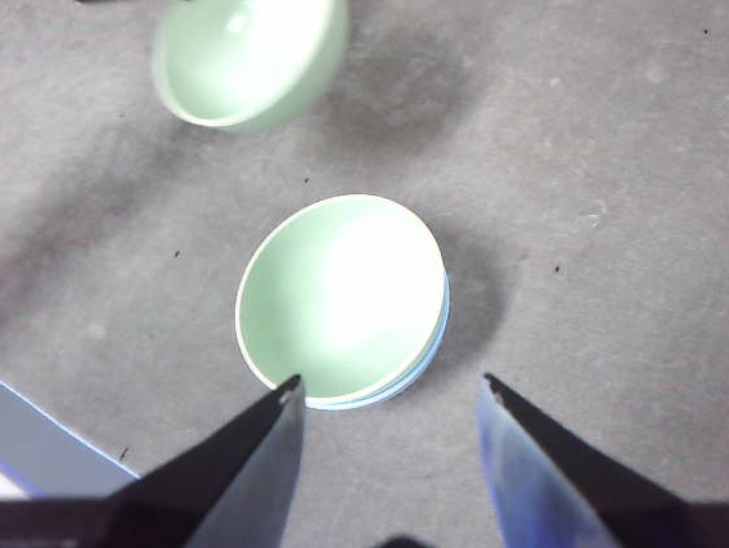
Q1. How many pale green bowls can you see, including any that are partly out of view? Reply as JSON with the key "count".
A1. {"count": 2}

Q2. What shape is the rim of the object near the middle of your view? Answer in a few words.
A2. Round

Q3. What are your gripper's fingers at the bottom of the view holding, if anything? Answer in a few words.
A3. Nothing

Q4. depth of pixel (248,427)
(Unit: centimetres) Leave out the unit.
A4. 10.3

Q5. How far is pixel (192,404) from me, looking through this camera (centimetres)? Leave out the unit.
A5. 42.6

Q6. Please tell me the depth of pixel (399,340) as seen from the camera. (Unit: centimetres) Leave out the unit.
A6. 38.8

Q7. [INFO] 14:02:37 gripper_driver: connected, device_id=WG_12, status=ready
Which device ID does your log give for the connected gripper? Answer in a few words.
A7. WG_12

